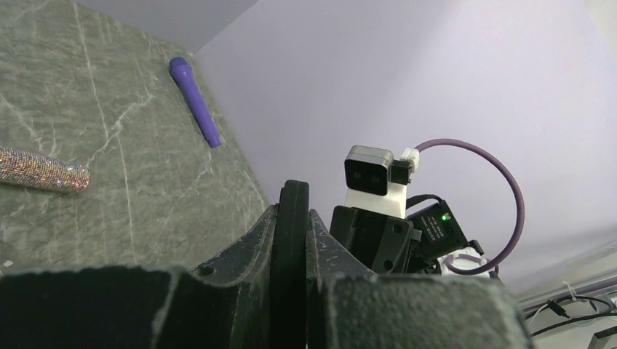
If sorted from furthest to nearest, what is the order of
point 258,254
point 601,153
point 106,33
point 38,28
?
point 601,153 → point 106,33 → point 38,28 → point 258,254

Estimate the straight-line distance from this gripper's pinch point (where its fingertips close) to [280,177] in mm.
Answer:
747

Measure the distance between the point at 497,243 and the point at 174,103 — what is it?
2.795ft

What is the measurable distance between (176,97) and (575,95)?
0.921 m

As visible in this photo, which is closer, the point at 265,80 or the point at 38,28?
the point at 38,28

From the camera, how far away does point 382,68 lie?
2.597 feet

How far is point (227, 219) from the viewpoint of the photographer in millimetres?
670

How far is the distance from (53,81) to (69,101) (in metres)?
0.034

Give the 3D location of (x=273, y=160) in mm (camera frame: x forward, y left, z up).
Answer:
(894, 96, 46)

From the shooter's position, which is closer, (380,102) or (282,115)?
(380,102)

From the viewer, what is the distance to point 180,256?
0.510 metres

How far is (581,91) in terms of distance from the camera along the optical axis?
712 millimetres

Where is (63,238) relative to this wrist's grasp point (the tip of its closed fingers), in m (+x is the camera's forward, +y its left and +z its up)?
(0.222, 0.286, -0.056)

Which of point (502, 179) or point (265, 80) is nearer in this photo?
point (502, 179)

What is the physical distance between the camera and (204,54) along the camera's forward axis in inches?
36.64

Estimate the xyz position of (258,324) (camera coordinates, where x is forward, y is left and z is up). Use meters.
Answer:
(0.075, 0.012, -0.035)

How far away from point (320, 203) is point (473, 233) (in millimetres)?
401

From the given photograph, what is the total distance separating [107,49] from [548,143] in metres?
0.983

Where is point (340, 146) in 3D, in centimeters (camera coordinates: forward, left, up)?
(83.9, -8.8, 8.0)

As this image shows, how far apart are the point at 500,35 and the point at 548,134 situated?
25.9 cm

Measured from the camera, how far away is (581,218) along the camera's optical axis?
0.741 meters

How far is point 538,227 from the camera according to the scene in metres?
0.762

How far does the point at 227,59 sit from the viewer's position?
90.9cm

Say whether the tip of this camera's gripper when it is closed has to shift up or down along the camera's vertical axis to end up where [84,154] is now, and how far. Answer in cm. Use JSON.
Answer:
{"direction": "up", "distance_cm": 4.9}

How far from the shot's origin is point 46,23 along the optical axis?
50.7cm

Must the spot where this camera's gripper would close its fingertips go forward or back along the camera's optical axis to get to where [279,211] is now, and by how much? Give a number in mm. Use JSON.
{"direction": "back", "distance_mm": 26}

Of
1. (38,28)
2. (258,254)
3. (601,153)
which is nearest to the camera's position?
(258,254)
